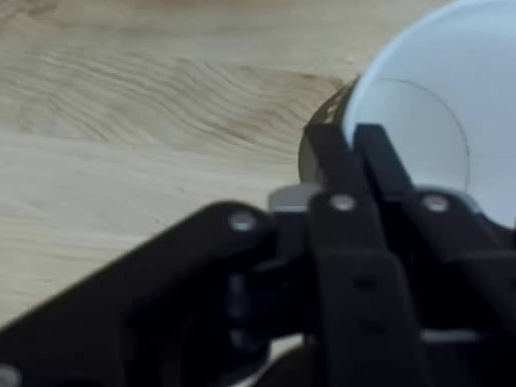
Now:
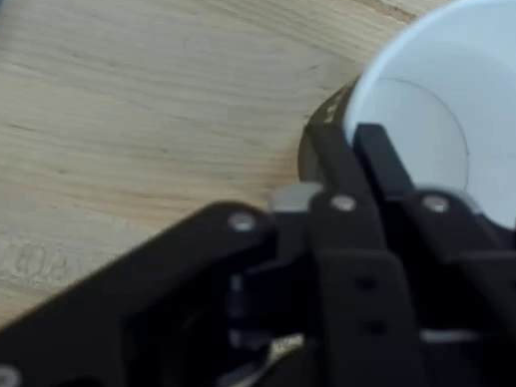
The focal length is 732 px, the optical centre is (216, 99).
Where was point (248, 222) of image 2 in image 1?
on the gripper
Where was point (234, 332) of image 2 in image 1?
on the gripper
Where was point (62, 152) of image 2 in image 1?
hidden
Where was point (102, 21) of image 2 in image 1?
out of view
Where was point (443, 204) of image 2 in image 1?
on the gripper
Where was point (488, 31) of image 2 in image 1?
moved
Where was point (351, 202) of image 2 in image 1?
on the gripper
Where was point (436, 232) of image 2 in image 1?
on the gripper
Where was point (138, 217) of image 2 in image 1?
out of view
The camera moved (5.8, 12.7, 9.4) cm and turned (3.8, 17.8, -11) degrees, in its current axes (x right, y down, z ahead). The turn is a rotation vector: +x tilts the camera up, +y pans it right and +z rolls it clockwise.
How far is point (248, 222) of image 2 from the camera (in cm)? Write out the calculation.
Same point in image 1: it moves with the camera, so can't triangulate
Estimated depth ~ 11.9 cm
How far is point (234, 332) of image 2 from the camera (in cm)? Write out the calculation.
Same point in image 1: it moves with the camera, so can't triangulate
Estimated depth ~ 12.4 cm
